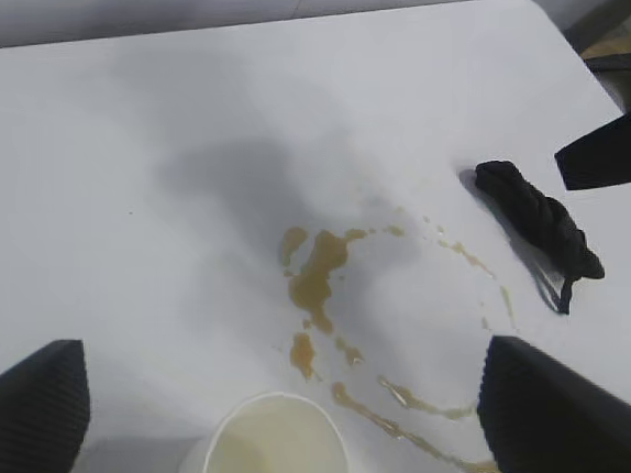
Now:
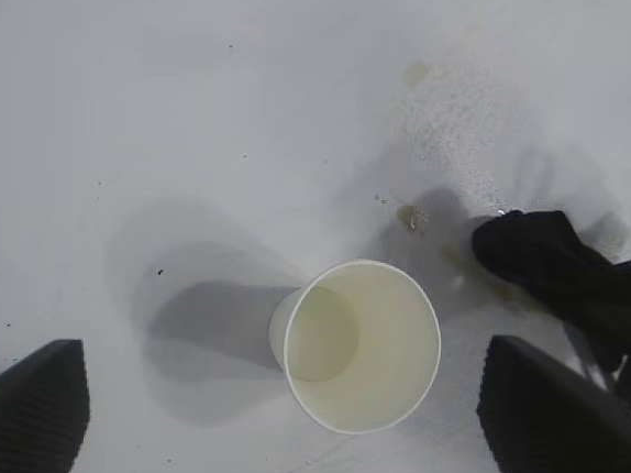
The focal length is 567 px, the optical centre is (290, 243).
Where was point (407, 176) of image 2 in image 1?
[297, 322]
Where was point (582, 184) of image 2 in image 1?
[441, 322]
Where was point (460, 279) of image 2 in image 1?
[354, 415]
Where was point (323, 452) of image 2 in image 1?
out of view
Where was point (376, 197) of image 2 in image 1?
[271, 343]
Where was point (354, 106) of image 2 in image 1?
[245, 263]
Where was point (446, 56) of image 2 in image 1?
[317, 222]
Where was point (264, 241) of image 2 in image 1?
[169, 392]
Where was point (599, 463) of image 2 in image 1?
on the gripper
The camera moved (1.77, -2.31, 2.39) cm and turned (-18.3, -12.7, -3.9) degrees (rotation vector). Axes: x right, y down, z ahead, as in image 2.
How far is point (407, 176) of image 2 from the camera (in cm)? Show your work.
Same point in image 1: (297, 322)
Lens distortion: small
Corrected for the turn = (297, 322) rotated by (18.3, 12.7, 3.9) degrees = (427, 143)
Parallax in y = 143 - 176 = -33 px
Pixels from centre = 143 - 243 = -100 px
Depth = (focal length * move down - pixels from centre * move ahead) / parallax = (567 * (-2.31) - (-100) * 2.39) / (-33) = (-1309.77 - (-239)) / (-33) = -1070.77 / (-33) = 32.4 cm
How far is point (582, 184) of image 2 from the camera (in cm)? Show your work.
Same point in image 1: (441, 322)
Lens distortion: small
Corrected for the turn = (441, 322) rotated by (18.3, 12.7, 3.9) degrees = (588, 153)
Parallax in y = 153 - 184 = -31 px
Pixels from centre = 153 - 243 = -90 px
Depth = (focal length * move down - pixels from centre * move ahead) / parallax = (567 * (-2.31) - (-90) * 2.39) / (-31) = (-1309.77 - (-215.1)) / (-31) = -1094.67 / (-31) = 35.3 cm
